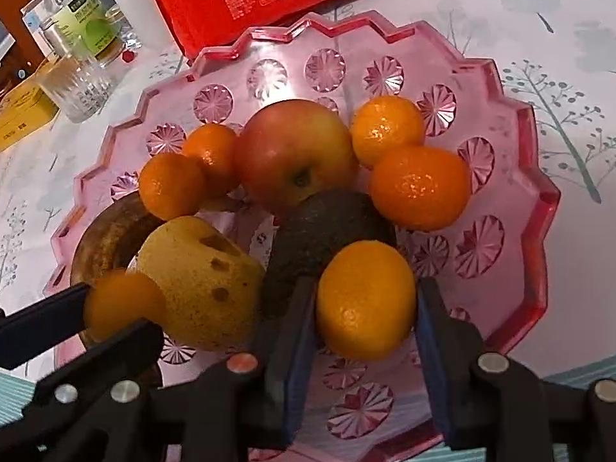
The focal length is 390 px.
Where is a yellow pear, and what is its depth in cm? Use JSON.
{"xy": [203, 283], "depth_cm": 15.7}
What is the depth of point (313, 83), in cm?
25.6
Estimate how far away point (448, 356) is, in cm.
8.0
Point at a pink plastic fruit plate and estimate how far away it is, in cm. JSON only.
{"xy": [518, 155], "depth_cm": 16.1}
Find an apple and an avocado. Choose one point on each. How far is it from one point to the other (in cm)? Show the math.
Apple: at (295, 155), depth ≈ 19.8 cm
Avocado: at (325, 238), depth ≈ 16.4 cm
Difference in the image plane ≈ 4.2 cm
Depth difference = 19.8 − 16.4 = 3.4 cm
Distance = √(difference in the image plane² + depth difference²) = √(4.2² + 3.4²) = 5.4 cm
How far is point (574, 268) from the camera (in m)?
0.185
